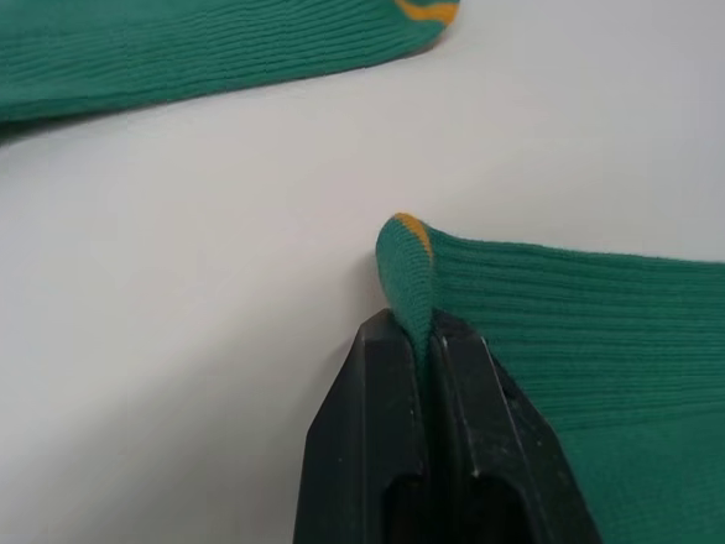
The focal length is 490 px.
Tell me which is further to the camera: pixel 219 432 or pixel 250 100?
pixel 250 100

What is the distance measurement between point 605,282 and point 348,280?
0.060m

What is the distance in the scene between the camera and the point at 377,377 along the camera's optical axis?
6.8cm

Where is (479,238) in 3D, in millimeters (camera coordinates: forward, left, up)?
(121, -29, 8)

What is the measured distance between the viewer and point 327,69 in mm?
153

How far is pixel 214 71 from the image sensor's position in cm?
14.2

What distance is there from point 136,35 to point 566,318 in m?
0.138

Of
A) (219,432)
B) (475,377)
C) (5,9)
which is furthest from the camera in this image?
(5,9)

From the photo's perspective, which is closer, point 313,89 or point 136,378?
point 136,378

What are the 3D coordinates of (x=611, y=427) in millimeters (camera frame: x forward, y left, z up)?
(103, -53, -33)

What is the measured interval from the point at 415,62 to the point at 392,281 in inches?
3.93

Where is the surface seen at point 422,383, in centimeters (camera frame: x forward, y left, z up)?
(7.6, -0.9, -1.7)

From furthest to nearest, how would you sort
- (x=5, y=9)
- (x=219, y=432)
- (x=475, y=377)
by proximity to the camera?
1. (x=5, y=9)
2. (x=219, y=432)
3. (x=475, y=377)

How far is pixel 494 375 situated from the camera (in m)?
0.070

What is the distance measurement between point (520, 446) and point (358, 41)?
0.137 metres

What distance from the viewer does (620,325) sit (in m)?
0.112

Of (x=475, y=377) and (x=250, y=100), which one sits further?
(x=250, y=100)

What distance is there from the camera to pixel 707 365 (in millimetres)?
113

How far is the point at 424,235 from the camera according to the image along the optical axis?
96mm

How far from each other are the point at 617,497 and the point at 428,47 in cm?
14.3

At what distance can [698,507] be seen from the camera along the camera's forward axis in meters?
0.096

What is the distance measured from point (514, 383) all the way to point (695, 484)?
6.0 centimetres

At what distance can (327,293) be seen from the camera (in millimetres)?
109
